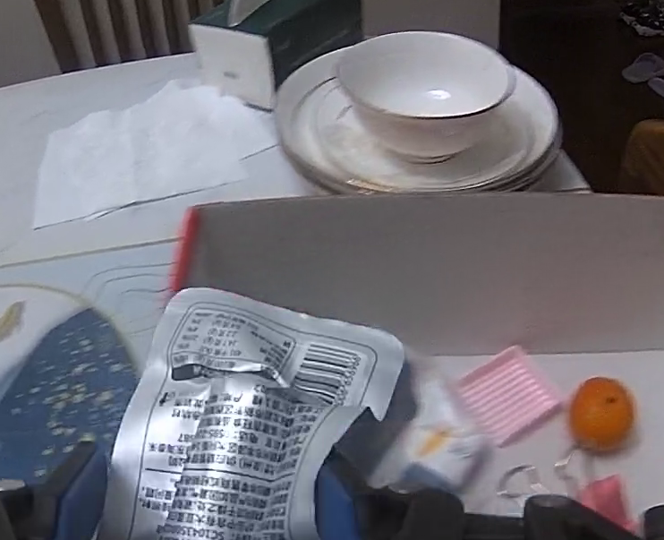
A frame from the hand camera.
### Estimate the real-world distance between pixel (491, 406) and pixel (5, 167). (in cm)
45.0

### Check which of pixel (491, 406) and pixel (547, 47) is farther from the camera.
pixel (547, 47)

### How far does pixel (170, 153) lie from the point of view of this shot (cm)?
52.2

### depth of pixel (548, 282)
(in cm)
32.8

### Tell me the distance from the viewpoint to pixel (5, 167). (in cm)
53.6

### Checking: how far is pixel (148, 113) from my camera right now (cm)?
56.6

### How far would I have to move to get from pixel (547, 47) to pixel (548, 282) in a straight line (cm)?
219.2

